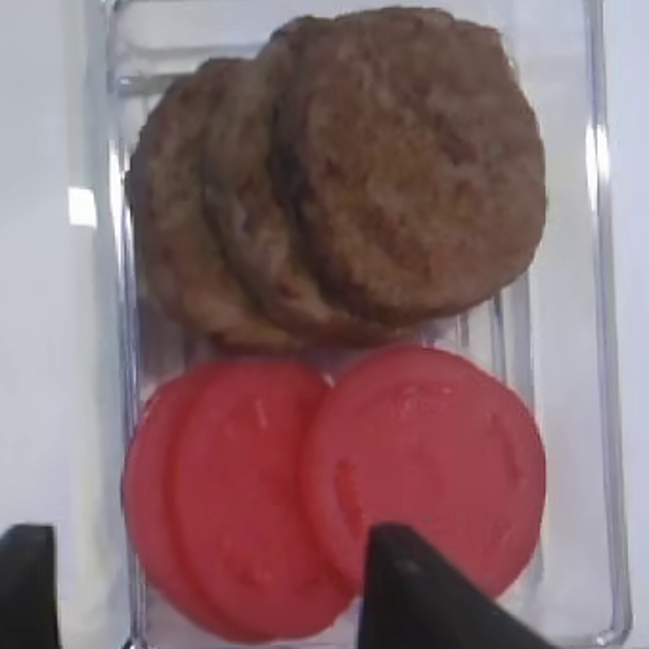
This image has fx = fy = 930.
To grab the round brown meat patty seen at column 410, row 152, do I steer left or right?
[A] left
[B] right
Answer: [B]
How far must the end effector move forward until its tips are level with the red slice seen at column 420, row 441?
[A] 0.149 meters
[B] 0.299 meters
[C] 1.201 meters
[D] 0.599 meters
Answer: [A]
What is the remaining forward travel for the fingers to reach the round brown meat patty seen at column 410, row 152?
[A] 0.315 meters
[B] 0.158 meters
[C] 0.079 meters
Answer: [B]
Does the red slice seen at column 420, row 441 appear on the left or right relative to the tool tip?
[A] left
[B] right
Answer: [B]
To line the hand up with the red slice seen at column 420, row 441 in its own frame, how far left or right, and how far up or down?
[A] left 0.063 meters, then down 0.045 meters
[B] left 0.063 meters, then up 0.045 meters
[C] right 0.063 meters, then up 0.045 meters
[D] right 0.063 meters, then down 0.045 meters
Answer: [D]
